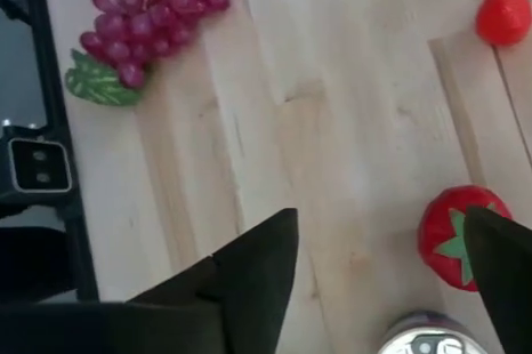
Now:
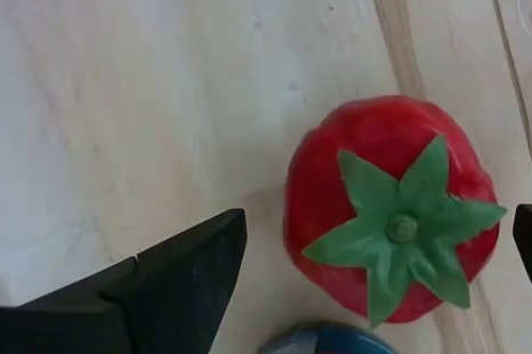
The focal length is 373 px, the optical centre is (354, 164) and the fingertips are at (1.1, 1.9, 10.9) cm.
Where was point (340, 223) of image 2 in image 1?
[450, 238]
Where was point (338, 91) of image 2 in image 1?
[438, 181]
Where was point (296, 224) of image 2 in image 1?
[429, 239]
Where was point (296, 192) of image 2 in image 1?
[429, 226]
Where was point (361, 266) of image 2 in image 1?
[459, 258]
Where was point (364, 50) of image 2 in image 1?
[452, 160]
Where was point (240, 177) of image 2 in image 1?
[386, 224]
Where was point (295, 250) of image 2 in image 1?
[427, 252]
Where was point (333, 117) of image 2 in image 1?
[445, 193]
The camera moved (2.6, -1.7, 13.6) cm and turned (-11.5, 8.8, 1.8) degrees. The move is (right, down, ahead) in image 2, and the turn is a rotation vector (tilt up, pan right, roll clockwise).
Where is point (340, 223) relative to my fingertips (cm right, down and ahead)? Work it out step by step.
Same point in image 1: (450, 238)
Lens distortion: small
Corrected for the turn = (450, 238) rotated by (11.5, -8.8, -1.8) degrees = (390, 159)
Parallax in y = 159 - 223 = -64 px
Pixels from centre = 159 - 164 = -5 px
Depth = (focal length × move down - pixels from centre × move ahead) / parallax = (373 × (-1.7) - (-5) × 13.6) / (-64) = (-634.1 - (-68)) / (-64) = -566.1 / (-64) = 8.8 cm
Right of the camera = (x - centre x) × depth / focal length = (340 - 354) × 8.8 / 373 = -0.3 cm
Down from the camera = (y - centre y) × depth / focal length = (223 - 164) × 8.8 / 373 = 1.4 cm
From the fingertips = (right, down, depth) - fingertips = (-0.3, 1.4, 8.8) - (1.1, 1.9, 10.9) = (-1.4, -0.5, -2.1) cm
Would the fingertips close on that exact spot? maybe
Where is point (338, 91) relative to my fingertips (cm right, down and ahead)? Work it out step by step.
Same point in image 1: (438, 181)
Lens distortion: small
Corrected for the turn = (438, 181) rotated by (11.5, -8.8, -1.8) degrees = (379, 104)
Parallax in x = 379 - 338 = 41 px
Pixels from centre = 379 - 354 = 25 px
Depth = (focal length × move right - pixels from centre × move ahead) / parallax = (373 × 2.6 - 25 × 13.6) / 41 = (969.8 - 340) / 41 = 629.8 / 41 = 15.4 cm
Right of the camera = (x - centre x) × depth / focal length = (338 - 354) × 15.4 / 373 = -0.7 cm
Down from the camera = (y - centre y) × depth / focal length = (91 - 164) × 15.4 / 373 = -3.0 cm
From the fingertips = (right, down, depth) - fingertips = (-0.7, -3.0, 15.4) - (1.1, 1.9, 10.9) = (-1.8, -4.9, 4.5) cm
Would the fingertips close on that exact spot? no
